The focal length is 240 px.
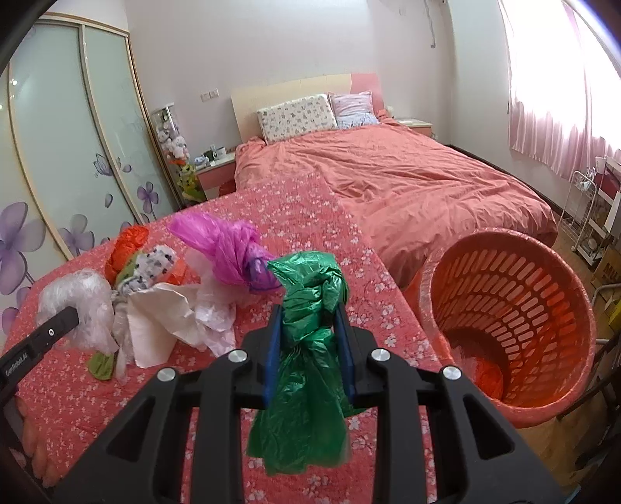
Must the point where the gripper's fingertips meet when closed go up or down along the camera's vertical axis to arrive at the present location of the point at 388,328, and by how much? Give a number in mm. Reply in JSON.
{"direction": "down", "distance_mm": 31}

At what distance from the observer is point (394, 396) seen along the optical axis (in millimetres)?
55

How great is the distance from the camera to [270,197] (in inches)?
17.80

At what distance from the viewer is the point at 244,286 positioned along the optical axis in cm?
23.0

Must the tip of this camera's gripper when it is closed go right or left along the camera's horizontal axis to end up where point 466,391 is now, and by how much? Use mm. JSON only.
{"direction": "right", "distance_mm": 47}

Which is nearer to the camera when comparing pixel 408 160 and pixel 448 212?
pixel 448 212

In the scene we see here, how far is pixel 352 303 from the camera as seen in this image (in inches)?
9.11

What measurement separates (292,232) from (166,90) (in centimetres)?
247.5

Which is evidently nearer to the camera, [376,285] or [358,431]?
[358,431]

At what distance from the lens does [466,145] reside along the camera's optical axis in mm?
2302

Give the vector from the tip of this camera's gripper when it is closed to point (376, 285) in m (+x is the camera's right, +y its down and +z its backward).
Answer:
(0.069, -0.003, -0.114)

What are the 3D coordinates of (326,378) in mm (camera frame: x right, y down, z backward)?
(7, 55, -95)

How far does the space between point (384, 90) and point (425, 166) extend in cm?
169.6

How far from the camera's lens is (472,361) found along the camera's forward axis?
13.15 inches

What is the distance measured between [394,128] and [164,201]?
7.448 feet

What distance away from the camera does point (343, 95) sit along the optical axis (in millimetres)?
1960

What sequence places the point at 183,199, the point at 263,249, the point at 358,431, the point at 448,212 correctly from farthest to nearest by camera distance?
the point at 183,199
the point at 448,212
the point at 263,249
the point at 358,431

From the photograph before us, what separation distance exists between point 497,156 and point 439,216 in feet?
7.452

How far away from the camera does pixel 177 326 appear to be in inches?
7.42

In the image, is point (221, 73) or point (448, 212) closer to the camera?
point (448, 212)

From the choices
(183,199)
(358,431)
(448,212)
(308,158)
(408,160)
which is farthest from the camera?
(183,199)

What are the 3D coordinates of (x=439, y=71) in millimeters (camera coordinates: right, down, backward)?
(1627, -2279, -1982)

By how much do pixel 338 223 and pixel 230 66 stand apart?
92.73 inches

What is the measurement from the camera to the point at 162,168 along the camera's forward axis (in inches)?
80.10

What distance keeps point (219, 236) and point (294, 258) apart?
110mm

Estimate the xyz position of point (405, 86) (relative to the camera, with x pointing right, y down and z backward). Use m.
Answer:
(1.102, -1.940, -2.097)

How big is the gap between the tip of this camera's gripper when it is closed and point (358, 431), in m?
0.100
